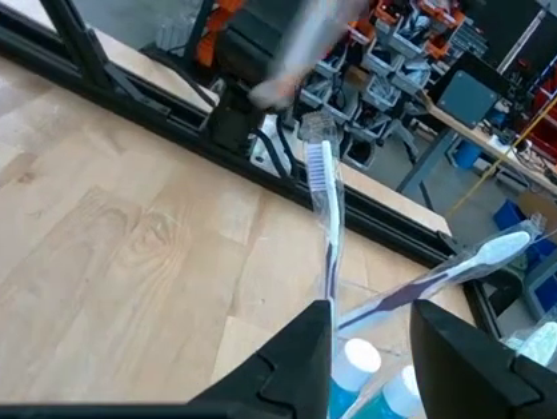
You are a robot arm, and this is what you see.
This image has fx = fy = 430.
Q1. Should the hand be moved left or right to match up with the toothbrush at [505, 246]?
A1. right

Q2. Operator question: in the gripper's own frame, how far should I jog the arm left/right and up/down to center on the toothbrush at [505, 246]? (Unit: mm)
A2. 99 right / 40 down

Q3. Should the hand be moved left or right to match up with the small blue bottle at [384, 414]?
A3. right

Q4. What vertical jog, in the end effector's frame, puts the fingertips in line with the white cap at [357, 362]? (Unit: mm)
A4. 87 down

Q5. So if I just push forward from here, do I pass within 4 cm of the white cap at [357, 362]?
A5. nope

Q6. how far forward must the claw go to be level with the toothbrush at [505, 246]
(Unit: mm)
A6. 152

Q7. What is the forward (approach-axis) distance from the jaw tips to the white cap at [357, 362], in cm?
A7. 9.9

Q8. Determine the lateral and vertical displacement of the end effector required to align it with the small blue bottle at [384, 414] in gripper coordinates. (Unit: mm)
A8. 22 right / 127 down

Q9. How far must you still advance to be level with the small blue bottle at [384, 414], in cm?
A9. 10.5

